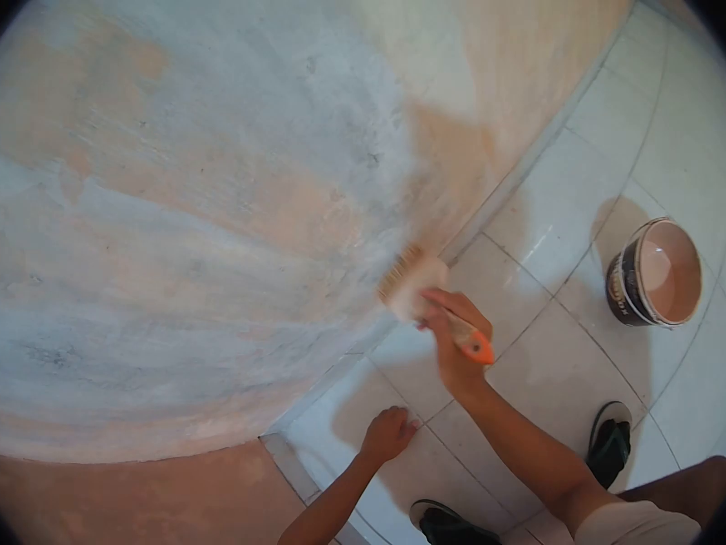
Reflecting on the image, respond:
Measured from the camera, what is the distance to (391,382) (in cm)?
62.3

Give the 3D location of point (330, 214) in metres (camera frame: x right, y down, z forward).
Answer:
(-0.033, -0.059, 0.278)

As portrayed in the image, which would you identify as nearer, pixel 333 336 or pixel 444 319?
pixel 444 319

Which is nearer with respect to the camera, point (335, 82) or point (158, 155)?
point (158, 155)

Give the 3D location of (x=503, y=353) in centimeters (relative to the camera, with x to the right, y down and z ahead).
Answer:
(29.7, 17.0, 52.1)

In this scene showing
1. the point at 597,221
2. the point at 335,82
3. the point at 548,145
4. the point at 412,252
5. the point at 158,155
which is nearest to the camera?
the point at 158,155

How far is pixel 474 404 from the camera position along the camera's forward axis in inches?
12.04

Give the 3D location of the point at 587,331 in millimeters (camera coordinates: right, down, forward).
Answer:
(472, 122, 437)

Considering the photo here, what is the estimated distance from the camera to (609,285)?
41.1 centimetres

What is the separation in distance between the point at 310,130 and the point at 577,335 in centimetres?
60.1

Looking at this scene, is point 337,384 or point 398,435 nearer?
point 398,435

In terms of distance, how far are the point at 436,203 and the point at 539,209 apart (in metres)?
0.322

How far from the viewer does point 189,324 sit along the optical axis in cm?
24.5

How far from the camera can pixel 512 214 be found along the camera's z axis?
1.845 ft

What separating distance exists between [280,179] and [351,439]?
658 mm

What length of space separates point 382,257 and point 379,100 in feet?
0.757

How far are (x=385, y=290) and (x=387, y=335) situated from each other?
0.858ft

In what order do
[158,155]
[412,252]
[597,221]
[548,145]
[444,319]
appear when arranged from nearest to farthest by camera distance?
[158,155], [444,319], [412,252], [597,221], [548,145]

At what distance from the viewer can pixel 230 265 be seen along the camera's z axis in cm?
23.7

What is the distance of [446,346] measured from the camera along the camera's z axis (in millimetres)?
312

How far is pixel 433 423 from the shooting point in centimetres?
55.6

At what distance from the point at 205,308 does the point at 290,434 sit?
0.632m

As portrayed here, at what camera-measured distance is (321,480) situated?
63.0 cm
